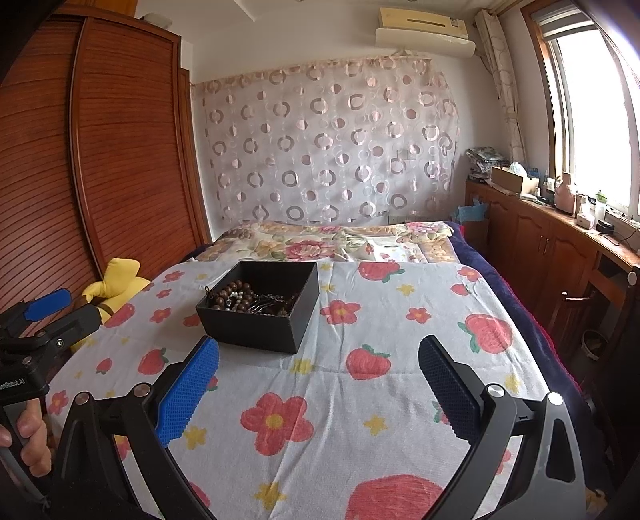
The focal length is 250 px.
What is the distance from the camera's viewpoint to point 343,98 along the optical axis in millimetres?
1686

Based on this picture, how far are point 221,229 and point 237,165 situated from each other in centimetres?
66.9

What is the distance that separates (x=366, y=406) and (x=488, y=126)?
248.2 centimetres

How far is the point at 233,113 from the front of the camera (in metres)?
1.81

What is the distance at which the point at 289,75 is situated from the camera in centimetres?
162.3

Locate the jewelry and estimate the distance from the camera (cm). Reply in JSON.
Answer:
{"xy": [250, 300], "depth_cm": 34.8}

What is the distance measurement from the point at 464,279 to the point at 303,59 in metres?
2.20

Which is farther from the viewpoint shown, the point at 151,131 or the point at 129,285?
the point at 151,131

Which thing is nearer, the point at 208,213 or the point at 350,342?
the point at 350,342

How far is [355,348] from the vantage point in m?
0.28

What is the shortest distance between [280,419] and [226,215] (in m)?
2.36

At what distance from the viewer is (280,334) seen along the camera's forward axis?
10.29 inches

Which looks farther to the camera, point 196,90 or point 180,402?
point 196,90

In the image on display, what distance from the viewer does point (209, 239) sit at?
7.765 ft

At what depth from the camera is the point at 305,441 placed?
0.18 m

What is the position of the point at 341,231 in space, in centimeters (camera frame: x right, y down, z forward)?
(13.0, -22.1, 141.3)

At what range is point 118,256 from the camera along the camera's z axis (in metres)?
0.76

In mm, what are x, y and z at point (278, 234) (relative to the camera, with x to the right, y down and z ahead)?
(-236, -208, 1427)
